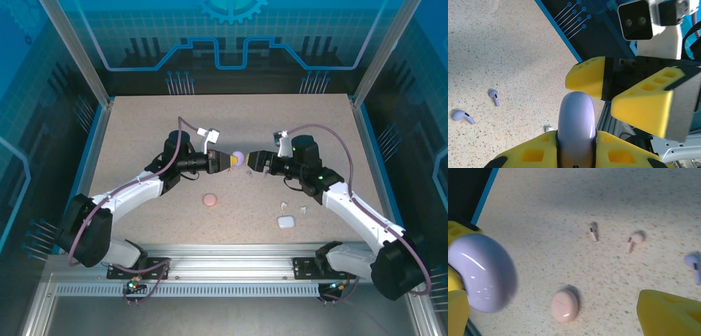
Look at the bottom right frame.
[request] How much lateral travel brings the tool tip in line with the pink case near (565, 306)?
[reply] Right: 2.2 cm
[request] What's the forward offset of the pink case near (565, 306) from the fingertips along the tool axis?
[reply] 15.9 cm
